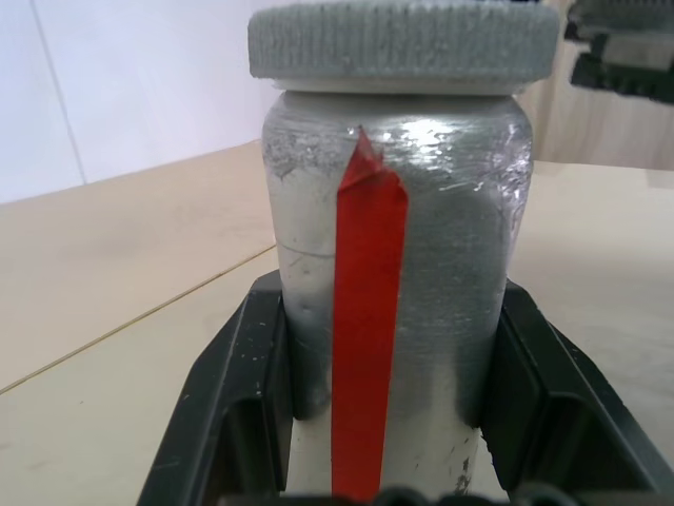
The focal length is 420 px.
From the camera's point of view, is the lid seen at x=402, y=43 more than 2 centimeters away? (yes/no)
yes

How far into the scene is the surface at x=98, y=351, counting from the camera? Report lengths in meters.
0.241 meters from the camera.

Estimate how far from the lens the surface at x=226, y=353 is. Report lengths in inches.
It's 2.6 inches away.

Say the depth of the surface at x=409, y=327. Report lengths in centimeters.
About 6.4 centimeters.

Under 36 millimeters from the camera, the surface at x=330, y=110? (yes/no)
no

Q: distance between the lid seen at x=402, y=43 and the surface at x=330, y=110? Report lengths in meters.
Roughly 0.013 meters.

